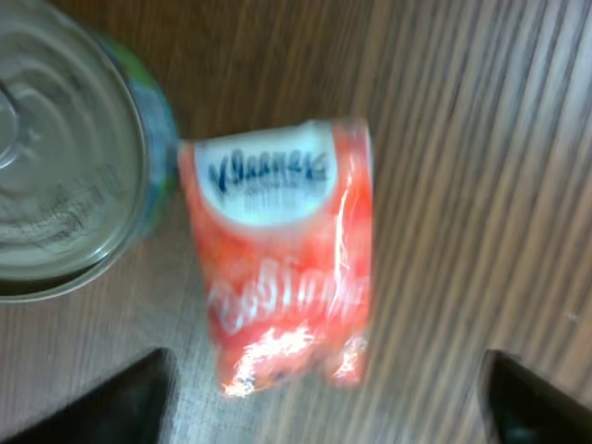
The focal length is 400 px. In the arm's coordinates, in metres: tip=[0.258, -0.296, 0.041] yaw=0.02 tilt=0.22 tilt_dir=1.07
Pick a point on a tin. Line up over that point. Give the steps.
Tin: at (58, 137)
Going straight down, the gripper lands at: (319, 320)
Offset right in the picture ~ -0.065 m
Offset up in the picture ~ 0.053 m
Picture right, in the arm's axes = (cos(yaw), sin(yaw)) = (cos(0.02), sin(0.02)) = (1.000, 0.020)
Picture up, in the arm's axes = (-sin(yaw), cos(yaw)) = (-0.020, 1.000)
Move = offset right * picture right + offset up * picture up = -0.065 * (1.000, 0.020) + 0.053 * (-0.020, 1.000) = (-0.066, 0.052) m
New position = tip + move = (0.258, -0.296) + (-0.066, 0.052) = (0.192, -0.244) m
Distance to move = sqrt((-0.066)**2 + 0.052**2) = 0.084 m
Lined up before moving (within 0.02 m)? 0.084 >= 0.02, so no
